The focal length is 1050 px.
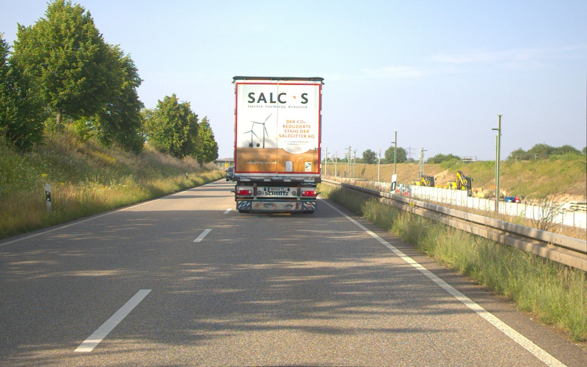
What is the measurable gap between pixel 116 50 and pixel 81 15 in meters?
3.08

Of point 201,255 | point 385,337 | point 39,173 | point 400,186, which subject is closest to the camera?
point 385,337

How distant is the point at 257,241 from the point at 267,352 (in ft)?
40.2

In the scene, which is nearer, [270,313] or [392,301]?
[270,313]

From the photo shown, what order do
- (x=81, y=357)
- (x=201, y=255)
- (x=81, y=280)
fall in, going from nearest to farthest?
(x=81, y=357), (x=81, y=280), (x=201, y=255)

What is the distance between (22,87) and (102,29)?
1414 cm

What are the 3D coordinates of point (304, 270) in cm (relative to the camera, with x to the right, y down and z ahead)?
(19, 131, 1526)

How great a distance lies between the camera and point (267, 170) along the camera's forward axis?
29330mm

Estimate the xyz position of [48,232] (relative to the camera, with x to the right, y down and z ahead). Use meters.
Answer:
(-5.37, 1.16, 23.16)

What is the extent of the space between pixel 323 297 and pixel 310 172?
17.3 meters

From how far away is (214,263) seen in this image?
1607 cm

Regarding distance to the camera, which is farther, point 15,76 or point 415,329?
point 15,76

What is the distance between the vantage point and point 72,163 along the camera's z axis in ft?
160

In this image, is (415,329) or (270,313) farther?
(270,313)

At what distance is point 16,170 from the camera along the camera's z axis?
124 feet

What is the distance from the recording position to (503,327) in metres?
9.96

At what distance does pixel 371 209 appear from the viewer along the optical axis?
31.7 meters

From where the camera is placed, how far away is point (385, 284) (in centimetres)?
1358

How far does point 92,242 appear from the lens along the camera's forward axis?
799 inches

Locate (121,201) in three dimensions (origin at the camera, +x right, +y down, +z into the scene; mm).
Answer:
(-5942, 739, 36575)

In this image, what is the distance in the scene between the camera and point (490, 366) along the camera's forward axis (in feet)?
26.3

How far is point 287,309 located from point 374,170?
105ft

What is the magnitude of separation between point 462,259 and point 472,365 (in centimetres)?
765
